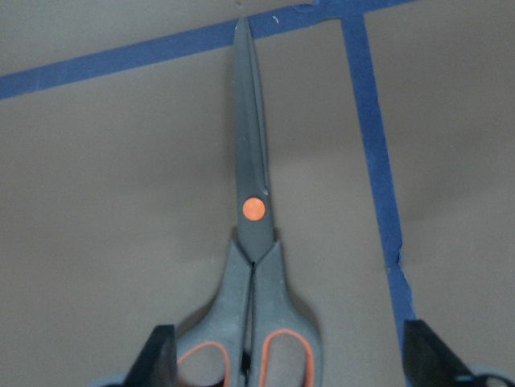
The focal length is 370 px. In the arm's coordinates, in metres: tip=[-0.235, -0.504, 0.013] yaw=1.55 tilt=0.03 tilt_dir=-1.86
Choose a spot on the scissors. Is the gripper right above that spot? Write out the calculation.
Scissors: pixel (253, 282)
Where the gripper would land: (285, 316)
Offset right in the image ≈ -0.014 m
Offset up in the image ≈ 0.017 m
Image right, in the arm's axes = (cos(yaw), sin(yaw)) = (cos(1.55), sin(1.55)) = (0.021, 1.000)
Image up, in the arm's axes = (-sin(yaw), cos(yaw)) = (-1.000, 0.021)
Move = offset right * image right + offset up * image up = -0.014 * (0.021, 1.000) + 0.017 * (-1.000, 0.021) = (-0.017, -0.014) m
Goal = tip + move = (-0.235, -0.504) + (-0.017, -0.014) = (-0.252, -0.518) m
Distance to move = sqrt((-0.017)^2 + (-0.014)^2) = 0.022 m
Lined up (within 0.02 m)? 0.022 >= 0.02, so no
